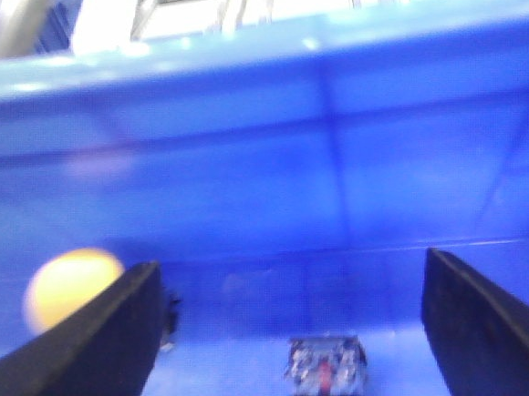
To be in line with the blue crate located at [287, 161], the fingertips should slide 2 mm to the left.
The up/down offset of the blue crate located at [287, 161] from the tool axis, in the end effector's frame, is 13 mm up.
The range from the camera to the blue crate located at [287, 161] is 172 mm.
